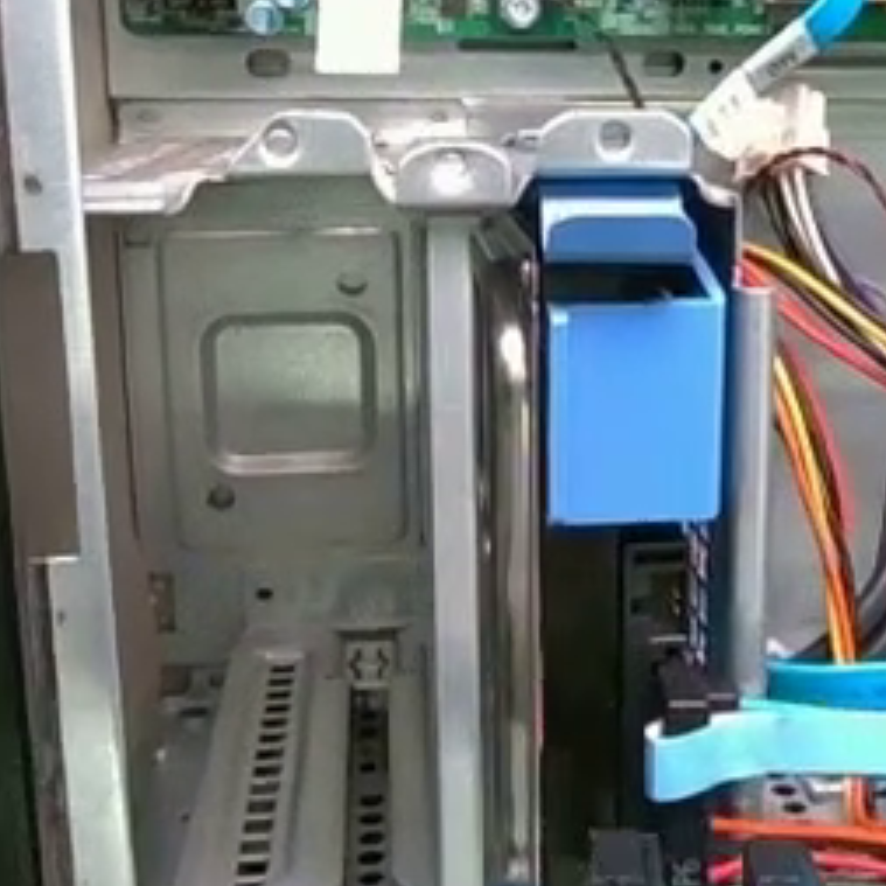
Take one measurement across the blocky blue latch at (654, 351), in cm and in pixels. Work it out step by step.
True span ≈ 2.1 cm
Endpoints: (547, 355), (725, 350)
Apparent span = sqrt((725 - 547)^2 + (355 - 350)^2) = 178 px
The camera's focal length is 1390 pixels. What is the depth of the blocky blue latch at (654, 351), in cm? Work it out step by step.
Distance from the camera = focal length * true span / apparent span = 1390 * 2.1 / 178 = 16.4 cm
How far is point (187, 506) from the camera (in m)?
0.313
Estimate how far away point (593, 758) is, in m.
0.175
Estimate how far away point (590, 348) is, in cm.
16.0
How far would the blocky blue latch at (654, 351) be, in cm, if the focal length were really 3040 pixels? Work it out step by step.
Distance from the camera = focal length * true span / apparent span = 3040 * 2.1 / 178 = 35.9 cm
